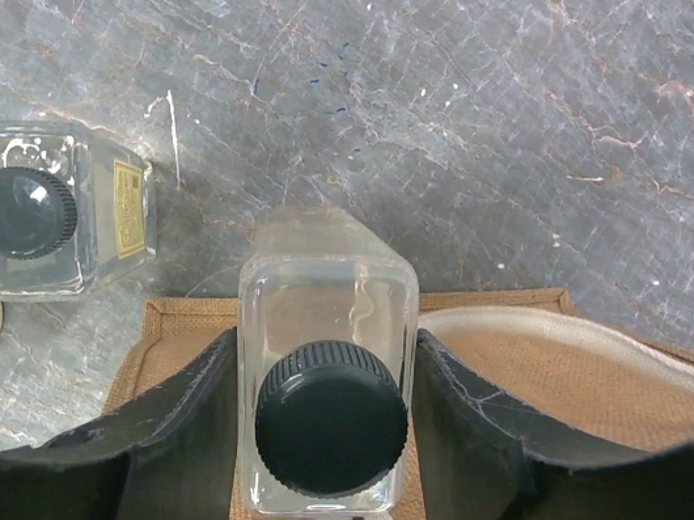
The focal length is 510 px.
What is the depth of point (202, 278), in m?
0.384
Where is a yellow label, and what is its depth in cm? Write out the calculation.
Pixel: (128, 176)
Edge pixels: (128, 164), (130, 254)
Apparent size = sqrt((130 - 128)**2 + (254 - 164)**2) = 90 px
Actual size ~ 4.9 cm
Distance = focal length * actual size / apparent size = 510 * 4.9 / 90 = 27.8 cm
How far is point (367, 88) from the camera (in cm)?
38.2
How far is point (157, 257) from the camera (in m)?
0.375
